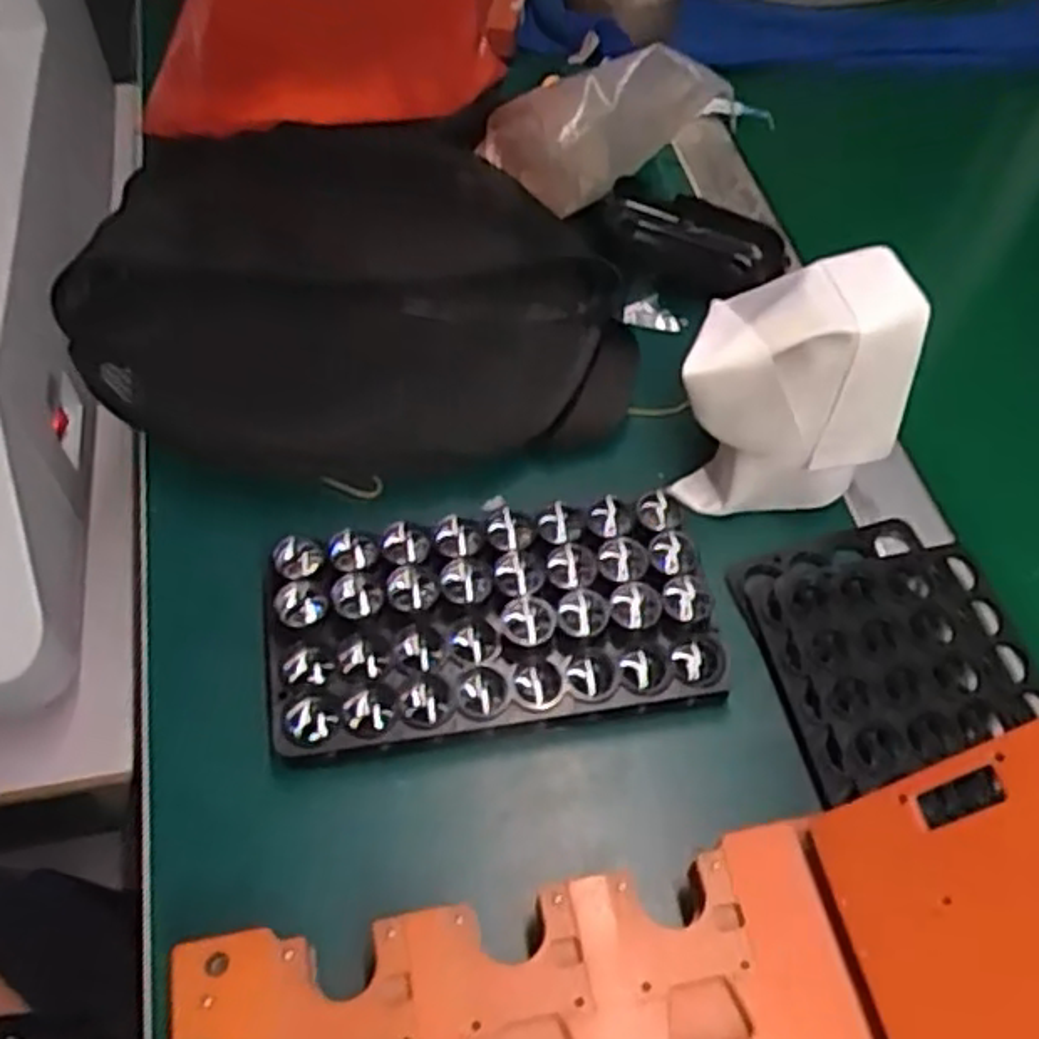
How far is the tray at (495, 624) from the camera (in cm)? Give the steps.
Edges: (265, 654), (708, 585)
Actual size ≈ 20.0 cm
Size in the image = √((708 − 265)² + (654 − 585)²) = 448 px
Focal length ≈ 970 px
Depth = focal length × actual size ÷ size in the image = 970 × 20.0 ÷ 448 = 43.3 cm
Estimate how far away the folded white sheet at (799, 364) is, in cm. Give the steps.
Edges: (817, 259), (817, 508)
Actual size ≈ 11.4 cm
Size in the image = 508 − 259 = 249 px
Depth = focal length × actual size ÷ size in the image = 970 × 11.4 ÷ 249 = 44.4 cm
